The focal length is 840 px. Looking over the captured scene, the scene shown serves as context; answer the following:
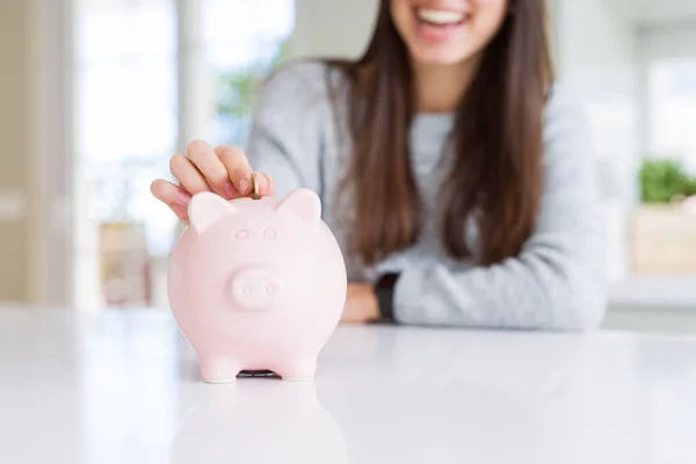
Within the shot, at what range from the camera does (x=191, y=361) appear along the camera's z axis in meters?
0.72

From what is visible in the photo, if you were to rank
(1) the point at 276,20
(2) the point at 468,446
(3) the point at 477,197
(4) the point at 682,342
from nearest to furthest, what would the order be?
(2) the point at 468,446
(4) the point at 682,342
(3) the point at 477,197
(1) the point at 276,20

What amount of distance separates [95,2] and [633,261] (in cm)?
297

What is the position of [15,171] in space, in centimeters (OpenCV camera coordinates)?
(-168, -31, 424)

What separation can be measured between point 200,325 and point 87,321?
52 cm

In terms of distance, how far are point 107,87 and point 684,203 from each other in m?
2.82

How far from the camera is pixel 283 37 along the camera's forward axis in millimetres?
3777

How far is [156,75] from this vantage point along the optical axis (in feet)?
13.4

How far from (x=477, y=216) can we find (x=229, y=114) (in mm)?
2753

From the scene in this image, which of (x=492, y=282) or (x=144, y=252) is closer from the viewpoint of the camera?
(x=492, y=282)

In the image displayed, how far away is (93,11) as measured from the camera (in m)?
4.26

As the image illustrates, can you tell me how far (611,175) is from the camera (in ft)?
10.4

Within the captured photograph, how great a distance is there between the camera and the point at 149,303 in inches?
176

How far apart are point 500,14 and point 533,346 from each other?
648 millimetres

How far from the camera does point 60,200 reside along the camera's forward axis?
4.16 meters

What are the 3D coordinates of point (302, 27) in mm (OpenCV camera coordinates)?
(-186, -830, 3396)

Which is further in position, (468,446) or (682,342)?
(682,342)

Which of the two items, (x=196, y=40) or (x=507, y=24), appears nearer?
(x=507, y=24)

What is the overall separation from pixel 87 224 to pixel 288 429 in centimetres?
400

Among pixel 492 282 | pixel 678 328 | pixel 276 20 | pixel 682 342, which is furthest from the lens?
pixel 276 20

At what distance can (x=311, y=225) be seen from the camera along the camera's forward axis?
24.0 inches

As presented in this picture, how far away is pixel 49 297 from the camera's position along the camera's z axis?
13.7ft

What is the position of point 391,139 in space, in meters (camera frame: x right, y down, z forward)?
(0.07, -0.15, 1.36)
